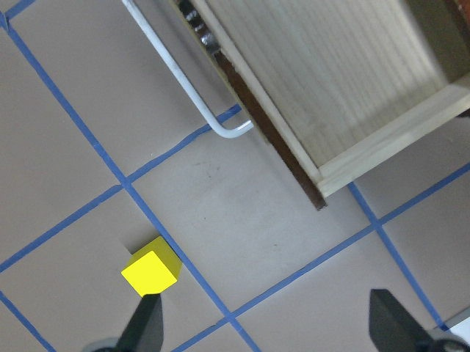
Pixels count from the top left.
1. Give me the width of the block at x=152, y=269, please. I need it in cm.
6 centimetres
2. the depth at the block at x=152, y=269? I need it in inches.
16 inches
